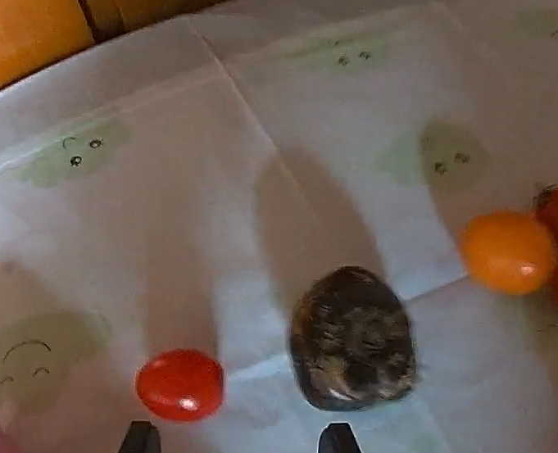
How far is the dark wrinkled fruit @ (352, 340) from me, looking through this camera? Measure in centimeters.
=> Its depth is about 16 centimeters.
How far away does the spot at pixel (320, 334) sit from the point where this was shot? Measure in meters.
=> The camera is 0.16 meters from the spot at pixel (320, 334).
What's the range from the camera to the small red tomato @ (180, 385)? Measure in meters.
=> The depth is 0.16 meters.
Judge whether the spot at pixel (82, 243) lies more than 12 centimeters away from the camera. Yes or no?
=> yes
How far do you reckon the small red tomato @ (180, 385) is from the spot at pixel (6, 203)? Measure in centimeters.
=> Best guess: 16 centimeters.
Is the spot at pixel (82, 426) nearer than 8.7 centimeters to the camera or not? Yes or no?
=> no
